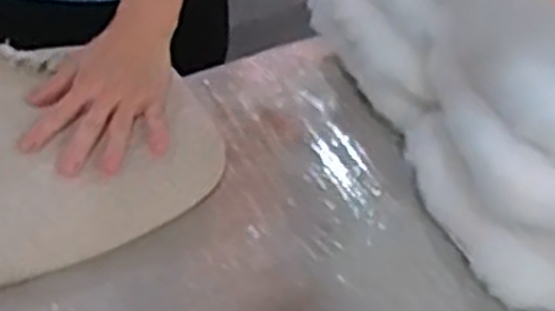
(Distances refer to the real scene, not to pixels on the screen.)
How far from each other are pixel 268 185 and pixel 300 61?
0.204 metres

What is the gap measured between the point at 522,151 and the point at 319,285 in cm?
21.8

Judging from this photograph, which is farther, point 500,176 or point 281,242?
point 281,242

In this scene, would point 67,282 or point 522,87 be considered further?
point 67,282

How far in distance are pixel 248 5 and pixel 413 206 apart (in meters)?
1.676

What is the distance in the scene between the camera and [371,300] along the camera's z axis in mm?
789

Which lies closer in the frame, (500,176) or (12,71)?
(500,176)

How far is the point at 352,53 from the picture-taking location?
0.911 meters

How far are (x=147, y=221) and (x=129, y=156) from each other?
0.213 feet

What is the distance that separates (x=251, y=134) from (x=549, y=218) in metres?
0.345

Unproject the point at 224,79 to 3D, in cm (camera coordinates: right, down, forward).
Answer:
(-6.0, -8.4, 100.2)

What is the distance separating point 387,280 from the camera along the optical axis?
2.643 feet

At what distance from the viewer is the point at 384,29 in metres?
0.865

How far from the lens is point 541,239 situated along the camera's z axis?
71.3cm

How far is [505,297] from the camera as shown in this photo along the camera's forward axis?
754 millimetres

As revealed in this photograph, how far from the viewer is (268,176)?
2.907 feet

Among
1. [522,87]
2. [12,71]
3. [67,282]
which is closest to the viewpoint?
[522,87]

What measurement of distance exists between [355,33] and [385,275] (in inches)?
9.64

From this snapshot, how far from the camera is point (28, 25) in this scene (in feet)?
3.632

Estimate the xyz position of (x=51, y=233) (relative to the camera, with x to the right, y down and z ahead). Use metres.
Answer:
(-0.203, 0.070, 0.781)

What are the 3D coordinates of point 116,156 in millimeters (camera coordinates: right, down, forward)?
(-151, 0, 827)

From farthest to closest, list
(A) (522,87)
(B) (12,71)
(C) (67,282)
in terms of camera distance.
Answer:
(B) (12,71) > (C) (67,282) > (A) (522,87)

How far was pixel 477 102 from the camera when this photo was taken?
71.4 centimetres
